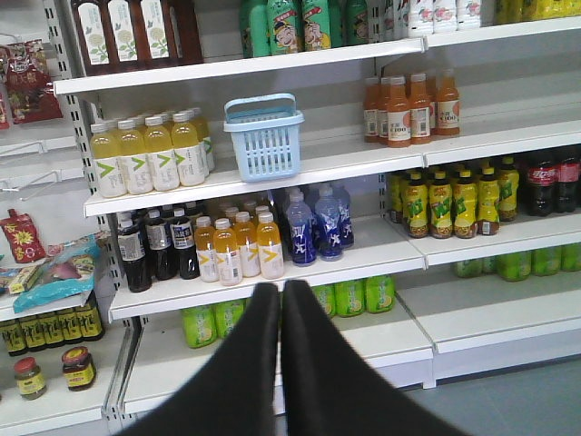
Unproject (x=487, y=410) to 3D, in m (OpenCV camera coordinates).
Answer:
(0.567, 0.575, 1.238)

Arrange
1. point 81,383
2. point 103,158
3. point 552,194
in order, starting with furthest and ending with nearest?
point 552,194 → point 81,383 → point 103,158

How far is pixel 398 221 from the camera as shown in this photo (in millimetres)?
1516

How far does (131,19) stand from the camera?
103.8 centimetres

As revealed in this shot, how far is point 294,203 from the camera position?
1.264 meters

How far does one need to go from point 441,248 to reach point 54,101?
1192 mm

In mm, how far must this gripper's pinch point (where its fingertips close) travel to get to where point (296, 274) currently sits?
1157

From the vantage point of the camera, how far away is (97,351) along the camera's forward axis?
4.736 ft

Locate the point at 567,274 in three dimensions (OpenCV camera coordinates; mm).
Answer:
(991, 258, 1557)

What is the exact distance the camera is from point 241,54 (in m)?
1.372

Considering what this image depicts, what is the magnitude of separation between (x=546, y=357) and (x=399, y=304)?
0.449 meters

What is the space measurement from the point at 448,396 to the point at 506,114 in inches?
36.70

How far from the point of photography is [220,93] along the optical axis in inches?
55.96

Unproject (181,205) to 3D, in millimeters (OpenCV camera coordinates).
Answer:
(-287, 18, 1311)

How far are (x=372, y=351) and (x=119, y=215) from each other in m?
0.833

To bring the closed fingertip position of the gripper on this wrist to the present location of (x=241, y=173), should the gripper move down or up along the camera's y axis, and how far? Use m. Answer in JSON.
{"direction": "up", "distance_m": 0.097}

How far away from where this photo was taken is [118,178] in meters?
1.122

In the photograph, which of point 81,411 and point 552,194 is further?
point 552,194

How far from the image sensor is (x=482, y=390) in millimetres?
1313

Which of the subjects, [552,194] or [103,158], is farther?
[552,194]

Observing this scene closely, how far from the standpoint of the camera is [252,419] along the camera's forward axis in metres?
0.061

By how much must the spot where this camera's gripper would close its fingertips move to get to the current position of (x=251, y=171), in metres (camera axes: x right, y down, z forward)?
(-0.069, -0.101, 0.992)

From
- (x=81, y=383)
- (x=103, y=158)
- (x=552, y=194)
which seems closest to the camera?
(x=103, y=158)

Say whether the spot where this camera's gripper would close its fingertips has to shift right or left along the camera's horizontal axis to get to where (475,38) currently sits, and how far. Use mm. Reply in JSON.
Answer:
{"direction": "right", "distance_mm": 479}

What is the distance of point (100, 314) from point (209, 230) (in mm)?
598

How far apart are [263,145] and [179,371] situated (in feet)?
2.340
